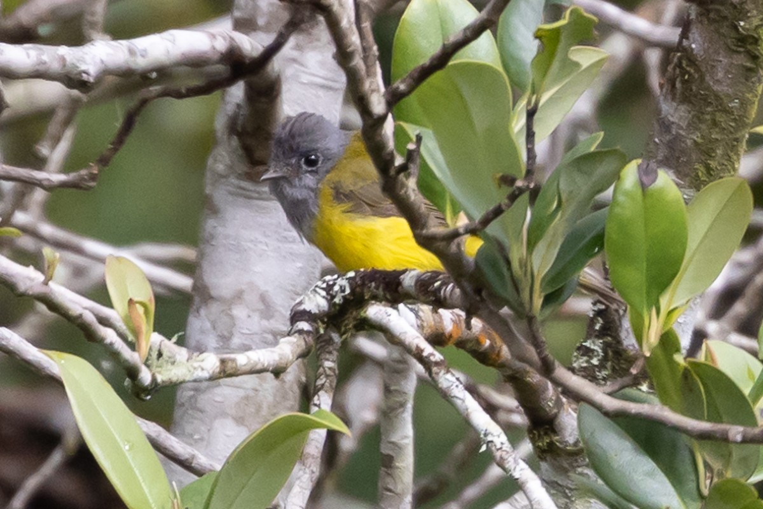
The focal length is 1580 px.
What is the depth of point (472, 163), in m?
0.41
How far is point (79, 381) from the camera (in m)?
0.42
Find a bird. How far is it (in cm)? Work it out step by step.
Position in the image: (342, 199)
Edge pixels: (274, 133), (442, 269)
Apparent size = √((442 - 274)² + (269 - 133)²) = 216 px
Real size ≈ 9.3 cm
Distance = focal length · real size / apparent size = 1580 · 9.3 / 216 = 68.0 cm
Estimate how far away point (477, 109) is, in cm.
40.7
